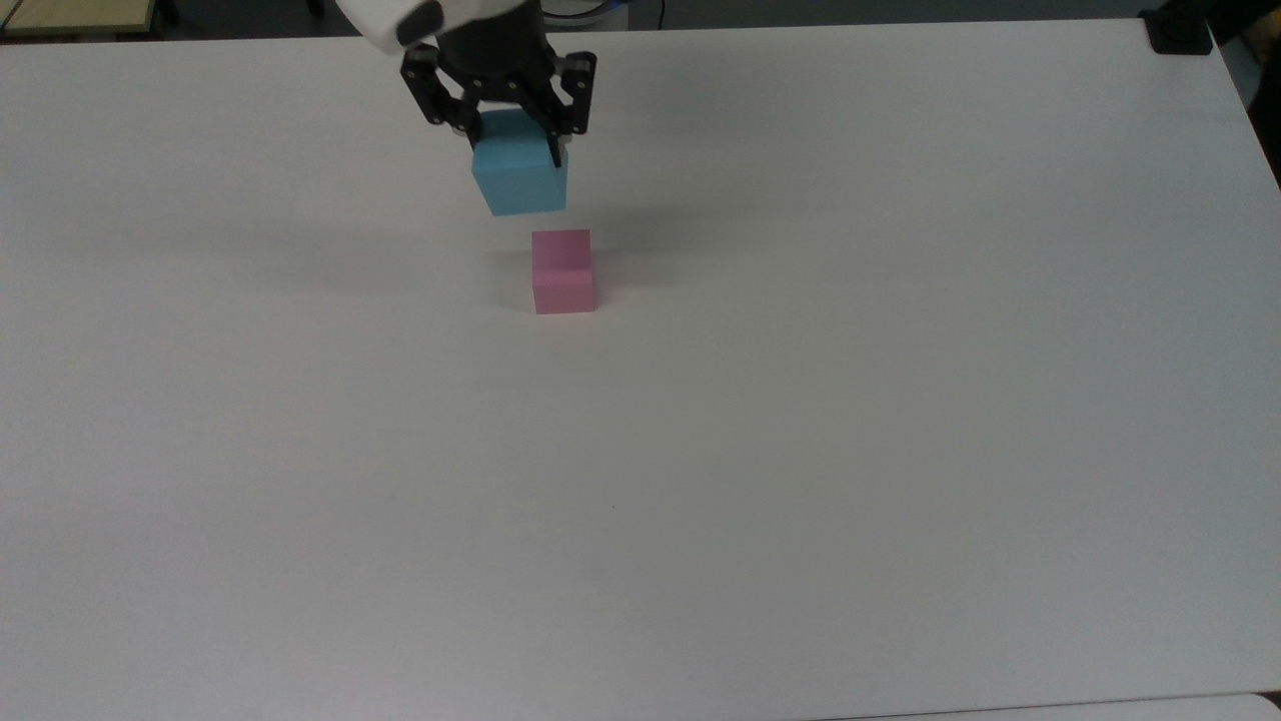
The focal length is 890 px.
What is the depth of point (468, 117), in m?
0.678
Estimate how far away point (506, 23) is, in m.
0.566
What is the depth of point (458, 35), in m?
0.571
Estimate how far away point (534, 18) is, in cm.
58.5
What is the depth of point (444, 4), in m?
0.527
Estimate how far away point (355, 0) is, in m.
0.524
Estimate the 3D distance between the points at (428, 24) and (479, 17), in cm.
4.4
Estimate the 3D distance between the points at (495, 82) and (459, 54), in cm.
5.7
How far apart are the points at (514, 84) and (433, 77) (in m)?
0.068
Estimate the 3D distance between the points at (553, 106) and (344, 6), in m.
0.191
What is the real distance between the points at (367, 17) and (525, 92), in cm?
14.1
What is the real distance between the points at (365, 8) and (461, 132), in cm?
18.5
